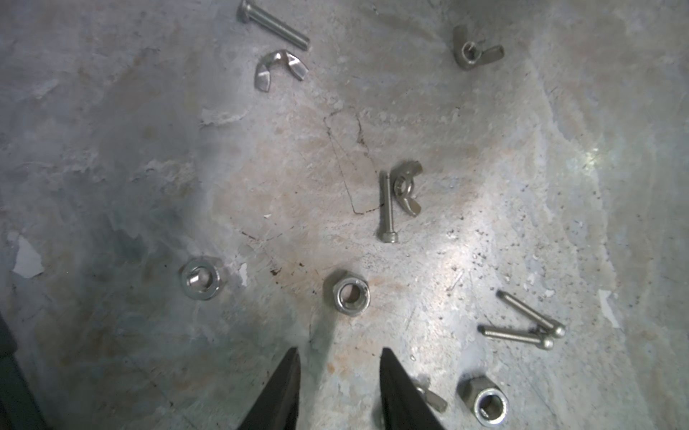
- In a mirrored copy of this image, which would be further left, the taller hex nut at (486,404) or the long screw at (273,27)?
- the taller hex nut
- If the arm must stay on the far side of the silver hex nut at (351,293) from the taller hex nut at (486,404), which side of the silver hex nut at (351,293) should it be on, right or left?
- left
